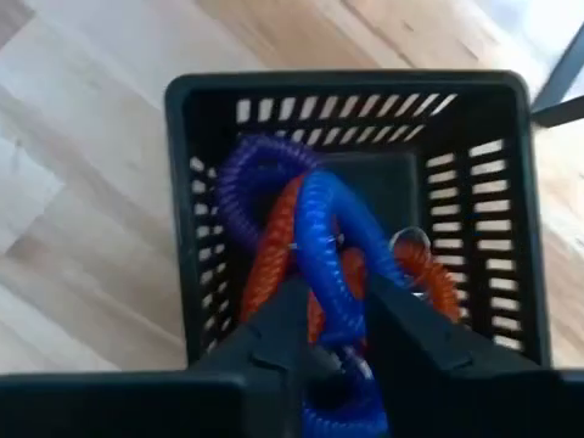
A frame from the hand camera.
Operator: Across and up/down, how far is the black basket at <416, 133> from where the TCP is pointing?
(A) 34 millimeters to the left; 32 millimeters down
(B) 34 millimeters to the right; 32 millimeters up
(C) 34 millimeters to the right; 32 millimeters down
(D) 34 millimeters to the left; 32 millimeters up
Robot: (B)
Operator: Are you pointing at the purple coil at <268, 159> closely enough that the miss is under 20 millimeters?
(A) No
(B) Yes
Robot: (A)
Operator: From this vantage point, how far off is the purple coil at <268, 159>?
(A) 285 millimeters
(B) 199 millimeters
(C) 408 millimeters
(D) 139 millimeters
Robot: (D)
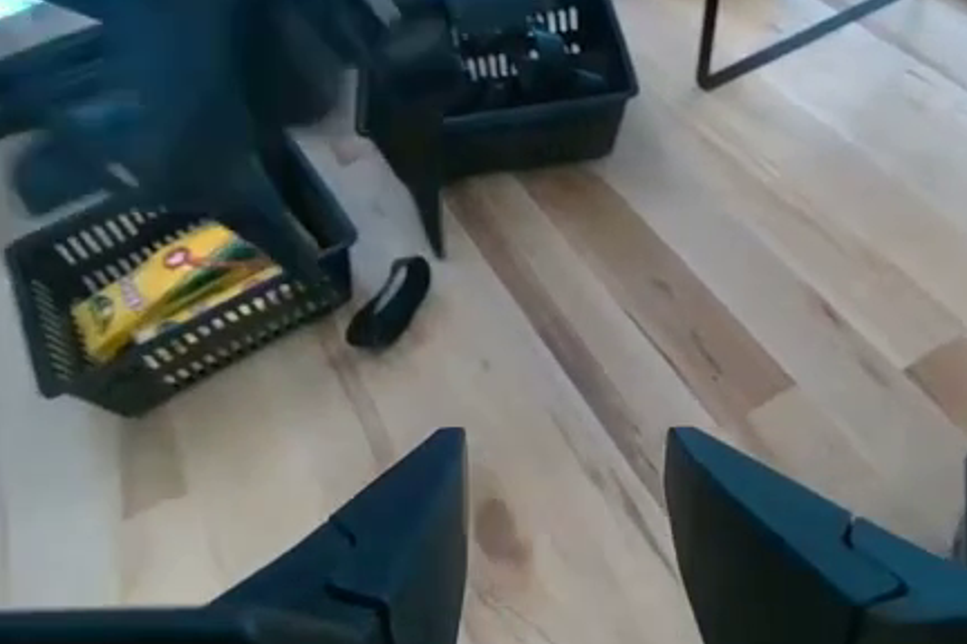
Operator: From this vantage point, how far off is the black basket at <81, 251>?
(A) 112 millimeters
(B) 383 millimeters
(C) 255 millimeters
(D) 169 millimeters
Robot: (B)
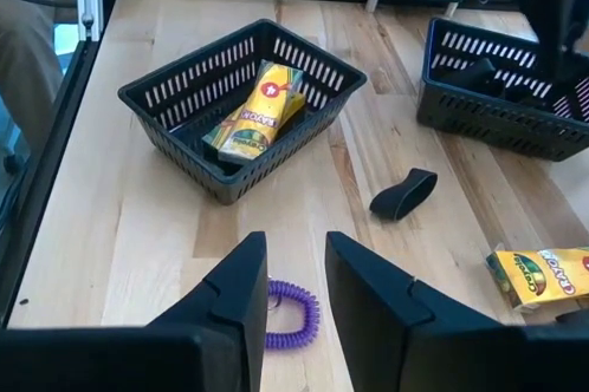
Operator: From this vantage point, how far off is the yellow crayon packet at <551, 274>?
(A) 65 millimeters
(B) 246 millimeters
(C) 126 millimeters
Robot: (B)
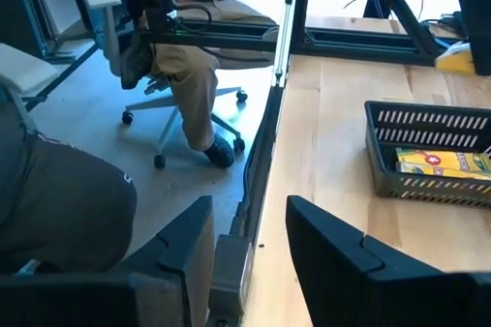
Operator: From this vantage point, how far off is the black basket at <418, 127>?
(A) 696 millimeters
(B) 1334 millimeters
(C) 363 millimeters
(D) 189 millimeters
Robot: (C)
